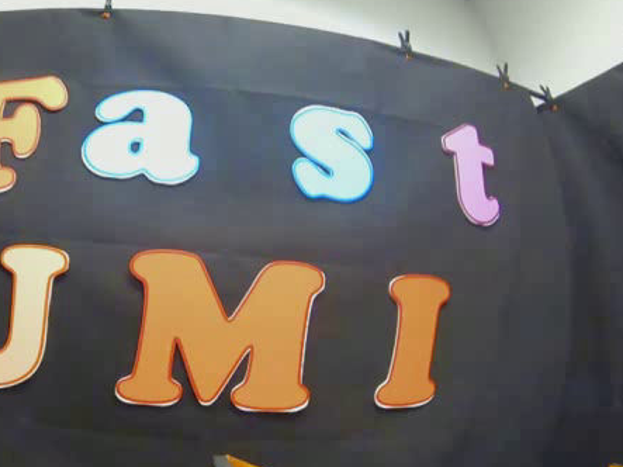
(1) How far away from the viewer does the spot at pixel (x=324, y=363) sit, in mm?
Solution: 839
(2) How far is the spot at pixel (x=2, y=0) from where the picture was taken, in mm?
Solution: 954
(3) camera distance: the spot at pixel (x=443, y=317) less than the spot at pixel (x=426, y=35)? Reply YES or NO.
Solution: YES.
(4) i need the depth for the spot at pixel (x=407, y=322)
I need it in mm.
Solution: 897
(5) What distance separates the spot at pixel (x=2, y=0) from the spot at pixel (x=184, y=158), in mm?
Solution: 898
